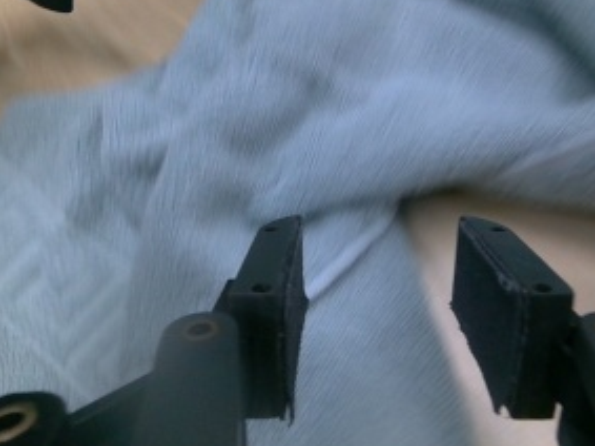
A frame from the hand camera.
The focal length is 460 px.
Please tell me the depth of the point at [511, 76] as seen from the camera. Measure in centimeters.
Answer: That's 20.0 cm.
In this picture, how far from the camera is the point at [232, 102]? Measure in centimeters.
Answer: Looks like 21.7 cm.
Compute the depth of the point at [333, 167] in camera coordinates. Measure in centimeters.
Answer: It's about 19.0 cm away.
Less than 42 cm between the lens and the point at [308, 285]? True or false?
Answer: true
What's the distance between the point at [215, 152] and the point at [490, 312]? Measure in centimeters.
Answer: The distance is about 15.5 cm.
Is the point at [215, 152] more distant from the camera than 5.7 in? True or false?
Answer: true
